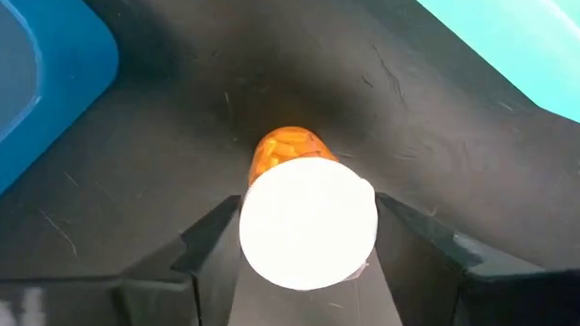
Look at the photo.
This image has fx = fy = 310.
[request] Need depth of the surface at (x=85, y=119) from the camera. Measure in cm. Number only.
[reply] 15.3
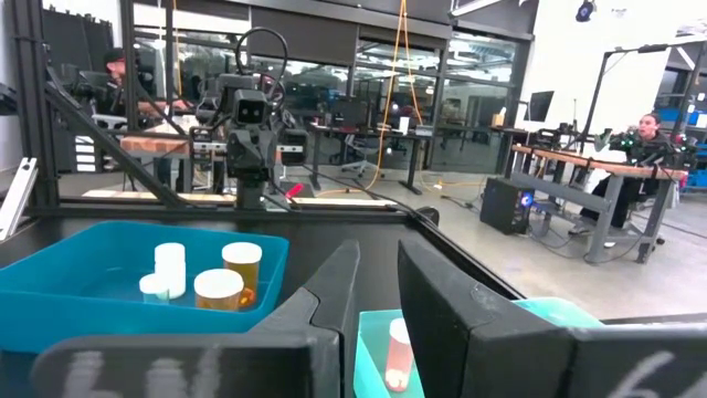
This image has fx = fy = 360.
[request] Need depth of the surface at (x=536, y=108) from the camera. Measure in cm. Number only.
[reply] 384.0
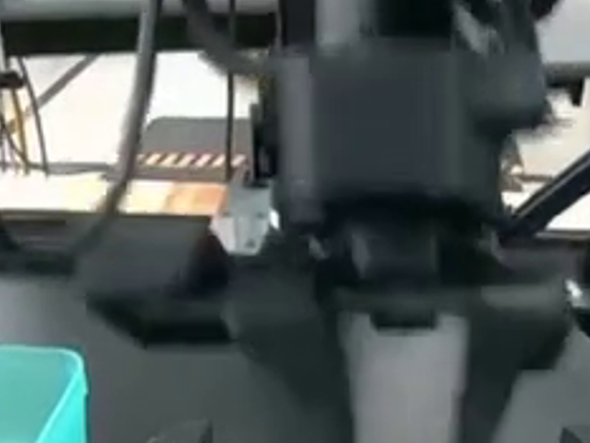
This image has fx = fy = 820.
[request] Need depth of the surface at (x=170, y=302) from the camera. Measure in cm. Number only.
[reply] 24.2
